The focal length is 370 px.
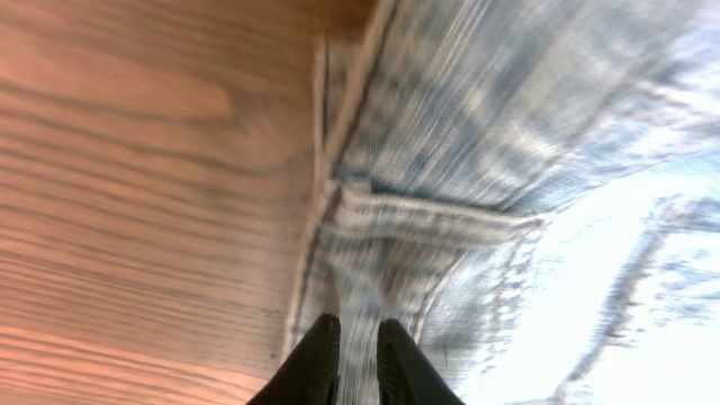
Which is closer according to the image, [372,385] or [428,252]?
[428,252]

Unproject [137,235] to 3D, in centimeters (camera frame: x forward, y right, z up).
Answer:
(13.4, -8.3, -1.2)

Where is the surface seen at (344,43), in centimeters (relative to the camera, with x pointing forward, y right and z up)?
(10.5, -0.5, 4.6)

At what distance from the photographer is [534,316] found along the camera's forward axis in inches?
5.85

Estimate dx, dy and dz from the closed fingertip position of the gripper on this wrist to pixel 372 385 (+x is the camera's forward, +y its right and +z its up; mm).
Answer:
(68, 6, -48)

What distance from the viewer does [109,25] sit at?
10.4cm

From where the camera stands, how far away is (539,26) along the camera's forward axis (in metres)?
0.102

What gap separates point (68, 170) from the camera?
123mm

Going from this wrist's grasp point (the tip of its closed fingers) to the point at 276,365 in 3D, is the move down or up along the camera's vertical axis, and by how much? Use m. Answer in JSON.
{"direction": "down", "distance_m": 0.038}

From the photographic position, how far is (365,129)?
4.55 inches

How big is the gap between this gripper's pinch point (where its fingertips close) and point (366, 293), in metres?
0.047

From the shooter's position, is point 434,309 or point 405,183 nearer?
point 405,183

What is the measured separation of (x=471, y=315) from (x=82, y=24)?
0.540ft

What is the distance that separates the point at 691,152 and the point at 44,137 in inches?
8.34

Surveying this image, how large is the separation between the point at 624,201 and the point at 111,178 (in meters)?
0.178

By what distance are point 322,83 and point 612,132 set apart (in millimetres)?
93

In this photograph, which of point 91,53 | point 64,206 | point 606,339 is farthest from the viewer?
point 606,339

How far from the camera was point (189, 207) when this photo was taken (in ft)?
0.423

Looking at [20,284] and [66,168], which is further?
[20,284]

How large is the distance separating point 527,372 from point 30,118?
0.698 feet

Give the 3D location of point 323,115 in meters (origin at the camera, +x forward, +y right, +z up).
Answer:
(0.114, -0.012, 0.028)

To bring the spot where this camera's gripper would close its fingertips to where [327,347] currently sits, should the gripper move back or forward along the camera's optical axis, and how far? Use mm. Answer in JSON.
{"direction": "back", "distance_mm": 21}

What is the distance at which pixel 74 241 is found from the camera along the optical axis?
136 millimetres

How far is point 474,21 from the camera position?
0.102 meters

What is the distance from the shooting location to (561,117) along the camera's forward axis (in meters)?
0.114

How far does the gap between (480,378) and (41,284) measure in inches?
7.42

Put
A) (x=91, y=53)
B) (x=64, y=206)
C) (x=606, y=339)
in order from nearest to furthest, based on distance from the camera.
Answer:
(x=91, y=53) < (x=64, y=206) < (x=606, y=339)
